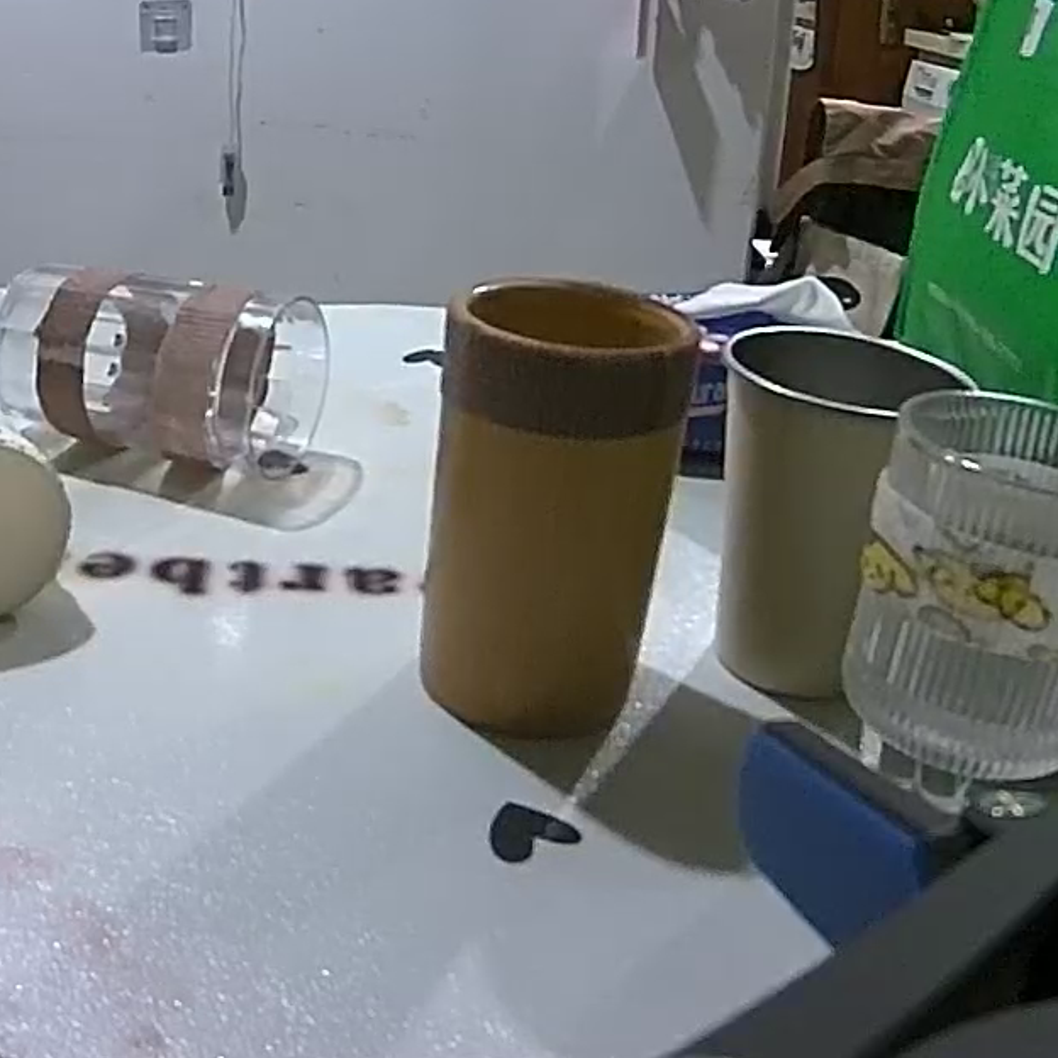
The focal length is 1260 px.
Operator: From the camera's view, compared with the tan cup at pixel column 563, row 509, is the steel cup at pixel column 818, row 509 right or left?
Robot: right
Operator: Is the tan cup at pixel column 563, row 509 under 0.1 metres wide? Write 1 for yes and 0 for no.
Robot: 1
